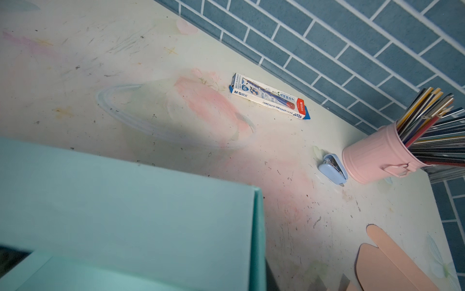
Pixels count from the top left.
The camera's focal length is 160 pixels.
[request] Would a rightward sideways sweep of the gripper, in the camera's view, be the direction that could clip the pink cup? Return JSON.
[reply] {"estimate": "yes"}
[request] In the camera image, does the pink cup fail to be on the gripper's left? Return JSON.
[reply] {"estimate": "yes"}
